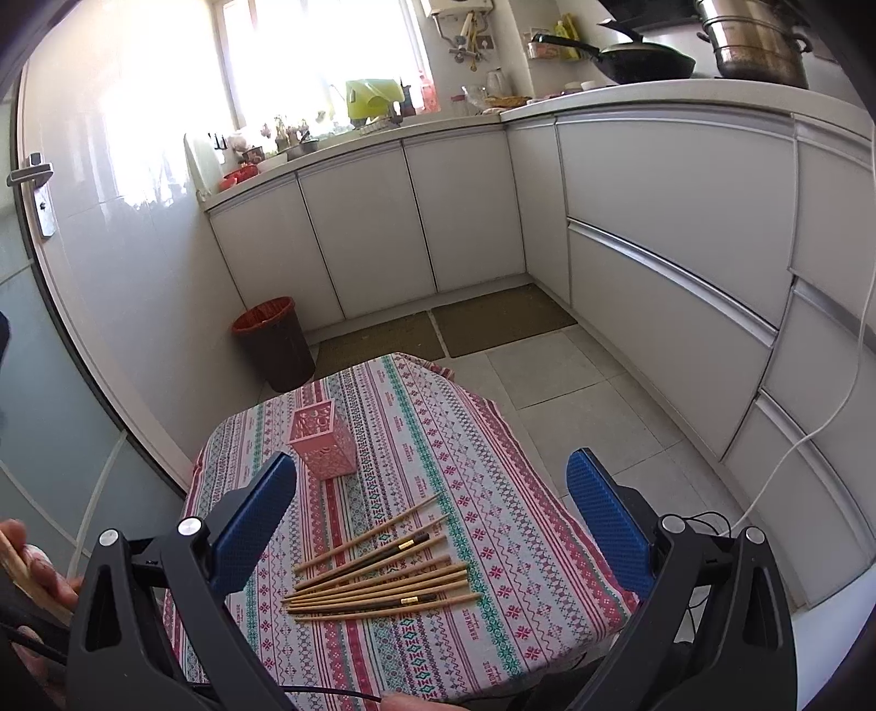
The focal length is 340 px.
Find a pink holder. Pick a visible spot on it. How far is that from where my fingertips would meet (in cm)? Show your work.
Where the fingertips would meet: pixel (435, 455), depth ≈ 12.9 cm
Pink holder: pixel (323, 446), depth ≈ 46.3 cm
Ahead = object depth - fingertip depth = 46.3 - 12.9 = 33.4 cm
Right of the fingertips ≈ -15.9 cm
Down from the fingertips ≈ 8.6 cm
Straight-line distance = sqrt(ahead^2 + right^2 + down^2) = sqrt(33.4^2 + (-15.9)^2 + 8.6^2) = 38.0 cm
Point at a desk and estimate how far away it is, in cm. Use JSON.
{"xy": [520, 525], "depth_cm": 37.9}
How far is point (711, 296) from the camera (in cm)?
45.5
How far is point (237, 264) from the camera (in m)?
1.16
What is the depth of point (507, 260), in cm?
136.8
